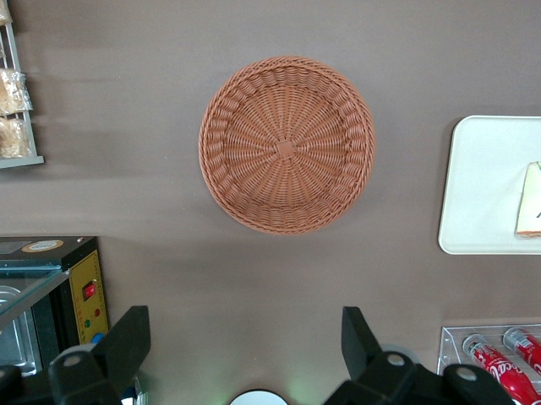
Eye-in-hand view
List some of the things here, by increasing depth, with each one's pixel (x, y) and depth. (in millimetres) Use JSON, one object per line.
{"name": "clear plastic tray", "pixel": [19, 343], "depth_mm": 527}
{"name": "clear plastic food package", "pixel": [13, 133], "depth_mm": 547}
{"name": "round wicker basket", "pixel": [286, 145], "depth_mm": 581}
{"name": "red soda bottle", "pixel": [504, 370], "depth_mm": 586}
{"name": "white rectangular tray", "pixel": [490, 156], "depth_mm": 606}
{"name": "clear plastic tray", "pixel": [452, 338], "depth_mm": 689}

